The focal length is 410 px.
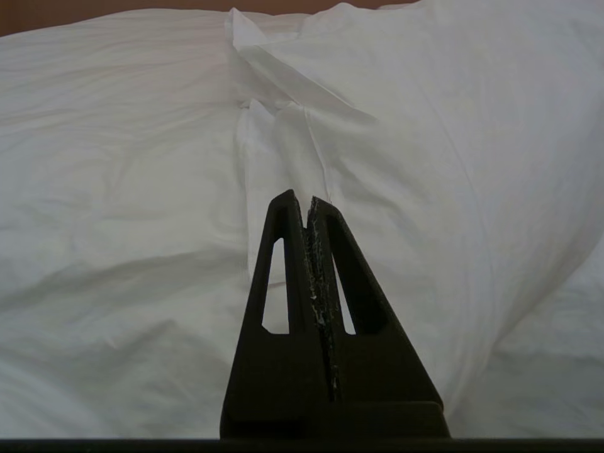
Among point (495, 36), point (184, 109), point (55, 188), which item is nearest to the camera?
point (55, 188)

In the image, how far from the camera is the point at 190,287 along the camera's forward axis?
337mm

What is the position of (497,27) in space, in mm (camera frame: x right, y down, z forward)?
(202, -206, 434)

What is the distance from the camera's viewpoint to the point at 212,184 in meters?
0.38

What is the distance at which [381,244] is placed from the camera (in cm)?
29.8

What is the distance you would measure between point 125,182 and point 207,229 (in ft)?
0.34

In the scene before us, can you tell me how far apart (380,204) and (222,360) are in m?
0.17

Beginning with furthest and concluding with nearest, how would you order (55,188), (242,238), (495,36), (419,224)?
(495,36), (55,188), (242,238), (419,224)

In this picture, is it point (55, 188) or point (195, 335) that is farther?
point (55, 188)

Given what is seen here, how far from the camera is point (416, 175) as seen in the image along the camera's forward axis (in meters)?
0.31

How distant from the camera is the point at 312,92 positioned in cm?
36.7

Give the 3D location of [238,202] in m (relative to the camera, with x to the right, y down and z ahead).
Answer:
(-0.058, -0.021, 0.361)

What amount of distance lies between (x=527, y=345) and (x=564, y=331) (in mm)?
34

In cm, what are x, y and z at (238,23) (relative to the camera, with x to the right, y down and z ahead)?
(-7.7, -24.0, 48.0)

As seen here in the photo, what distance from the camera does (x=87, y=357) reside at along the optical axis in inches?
13.45

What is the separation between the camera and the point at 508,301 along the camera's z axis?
12.46 inches

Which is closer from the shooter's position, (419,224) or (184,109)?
(419,224)

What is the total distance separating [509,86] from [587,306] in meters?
0.21

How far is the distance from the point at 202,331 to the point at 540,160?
1.011 ft

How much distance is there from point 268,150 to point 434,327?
0.22 meters

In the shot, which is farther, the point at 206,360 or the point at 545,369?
the point at 545,369

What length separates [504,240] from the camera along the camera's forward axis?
314 mm

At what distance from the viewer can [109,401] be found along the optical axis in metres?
0.34
